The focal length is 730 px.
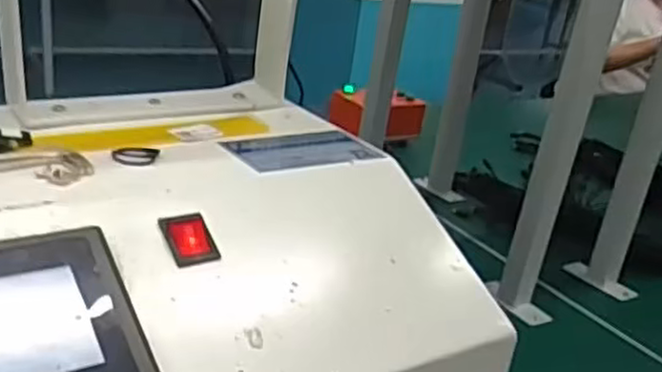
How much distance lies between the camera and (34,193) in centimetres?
37.4

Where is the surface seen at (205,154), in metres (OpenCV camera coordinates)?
(-0.079, -0.020, 0.456)

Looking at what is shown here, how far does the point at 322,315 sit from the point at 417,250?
85 mm

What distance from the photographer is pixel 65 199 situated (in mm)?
373

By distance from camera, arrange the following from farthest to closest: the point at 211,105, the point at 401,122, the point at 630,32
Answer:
the point at 630,32
the point at 401,122
the point at 211,105

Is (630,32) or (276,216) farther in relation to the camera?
(630,32)

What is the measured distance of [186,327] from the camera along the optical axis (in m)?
0.347

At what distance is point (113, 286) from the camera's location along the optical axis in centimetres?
34.2

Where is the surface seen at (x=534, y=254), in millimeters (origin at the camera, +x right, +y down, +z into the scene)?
(239, 81, 870)

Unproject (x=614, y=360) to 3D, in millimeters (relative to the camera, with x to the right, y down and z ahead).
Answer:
(350, 216, 906)

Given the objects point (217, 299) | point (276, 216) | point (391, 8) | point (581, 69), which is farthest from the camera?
point (391, 8)

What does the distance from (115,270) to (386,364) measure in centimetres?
14.6

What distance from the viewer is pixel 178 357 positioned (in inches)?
13.10

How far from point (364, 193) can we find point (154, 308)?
0.166 meters

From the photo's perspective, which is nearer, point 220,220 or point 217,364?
point 217,364

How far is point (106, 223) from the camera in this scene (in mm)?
368

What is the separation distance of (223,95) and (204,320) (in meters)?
0.251

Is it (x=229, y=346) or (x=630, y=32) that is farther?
(x=630, y=32)

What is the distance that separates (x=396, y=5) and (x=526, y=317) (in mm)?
458

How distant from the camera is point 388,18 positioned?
1044 millimetres

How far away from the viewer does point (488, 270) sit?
0.984 metres

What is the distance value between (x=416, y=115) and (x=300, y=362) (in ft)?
3.484

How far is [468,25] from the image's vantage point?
1.102 metres
